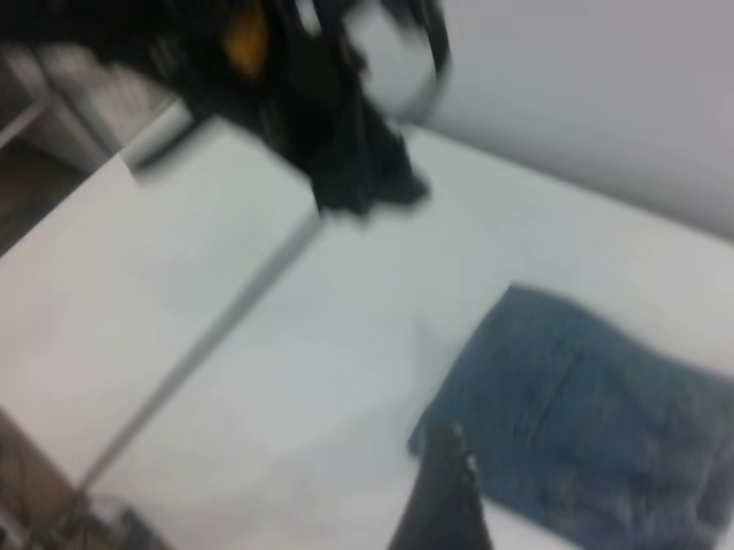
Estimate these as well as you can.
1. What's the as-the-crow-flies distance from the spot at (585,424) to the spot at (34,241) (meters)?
0.790 m
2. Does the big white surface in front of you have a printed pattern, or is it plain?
The white surface is plain, with no printed pattern.
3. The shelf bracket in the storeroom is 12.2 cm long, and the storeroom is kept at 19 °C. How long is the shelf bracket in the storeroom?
The shelf bracket is 12.2 cm long.
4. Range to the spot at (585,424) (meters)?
0.611 m
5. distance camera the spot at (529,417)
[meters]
0.627 m
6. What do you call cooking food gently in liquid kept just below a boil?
Simmering
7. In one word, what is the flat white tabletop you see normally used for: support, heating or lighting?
Support
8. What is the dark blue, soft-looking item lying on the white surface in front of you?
A folded piece of fabric
